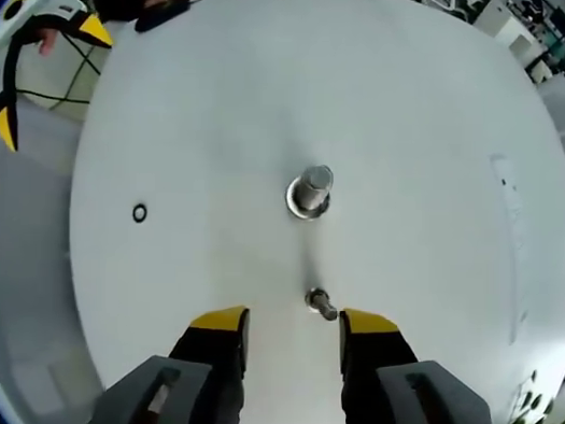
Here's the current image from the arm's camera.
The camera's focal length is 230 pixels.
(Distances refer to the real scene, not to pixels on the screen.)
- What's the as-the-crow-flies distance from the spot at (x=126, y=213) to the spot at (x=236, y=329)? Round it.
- 18 centimeters
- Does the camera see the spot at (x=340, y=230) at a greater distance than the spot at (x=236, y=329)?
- yes
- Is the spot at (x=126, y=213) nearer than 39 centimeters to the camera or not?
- yes
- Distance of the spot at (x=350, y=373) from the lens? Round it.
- 6 centimeters
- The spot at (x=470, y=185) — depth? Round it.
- 21 centimeters
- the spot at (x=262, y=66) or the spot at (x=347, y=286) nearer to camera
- the spot at (x=347, y=286)
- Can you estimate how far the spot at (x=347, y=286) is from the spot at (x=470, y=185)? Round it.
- 20 centimeters
